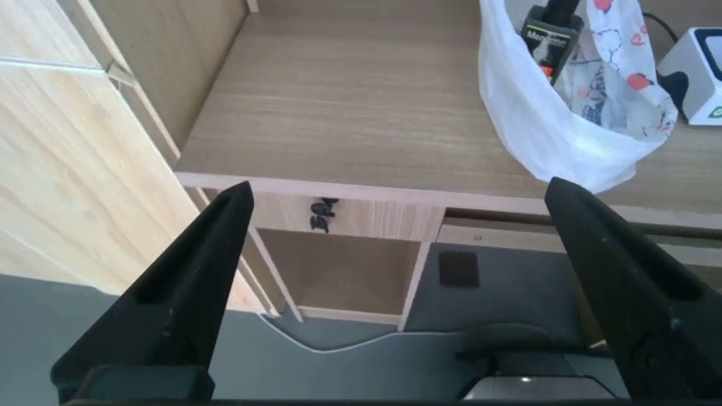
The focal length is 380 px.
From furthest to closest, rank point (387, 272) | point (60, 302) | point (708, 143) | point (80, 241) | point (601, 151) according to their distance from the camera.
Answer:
point (60, 302) → point (387, 272) → point (80, 241) → point (708, 143) → point (601, 151)

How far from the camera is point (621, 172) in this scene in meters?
0.376

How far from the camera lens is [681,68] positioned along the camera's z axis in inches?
18.67

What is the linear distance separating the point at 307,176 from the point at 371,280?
59.6cm

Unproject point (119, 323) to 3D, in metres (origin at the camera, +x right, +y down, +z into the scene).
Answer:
(-0.047, 0.024, 0.074)

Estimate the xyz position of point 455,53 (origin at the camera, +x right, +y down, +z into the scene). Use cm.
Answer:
(13.4, -21.2, 54.7)

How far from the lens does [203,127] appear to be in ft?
1.508

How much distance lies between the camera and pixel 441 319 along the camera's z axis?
103.4 cm

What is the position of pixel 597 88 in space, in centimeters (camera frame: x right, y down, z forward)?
(30.1, -14.6, 48.9)

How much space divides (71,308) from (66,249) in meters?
0.464

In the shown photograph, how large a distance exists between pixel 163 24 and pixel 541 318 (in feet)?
3.514

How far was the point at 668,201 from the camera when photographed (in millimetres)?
407

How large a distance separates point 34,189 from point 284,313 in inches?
25.25

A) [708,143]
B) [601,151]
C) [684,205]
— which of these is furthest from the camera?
[708,143]

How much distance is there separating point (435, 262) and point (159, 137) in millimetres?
867

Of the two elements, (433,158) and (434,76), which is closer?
(433,158)

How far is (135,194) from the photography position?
53.4 cm

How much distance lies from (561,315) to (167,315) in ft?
3.824

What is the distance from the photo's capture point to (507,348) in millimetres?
992

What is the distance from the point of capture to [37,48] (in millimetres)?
339

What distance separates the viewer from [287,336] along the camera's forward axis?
100.4cm

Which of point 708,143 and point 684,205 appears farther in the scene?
point 708,143
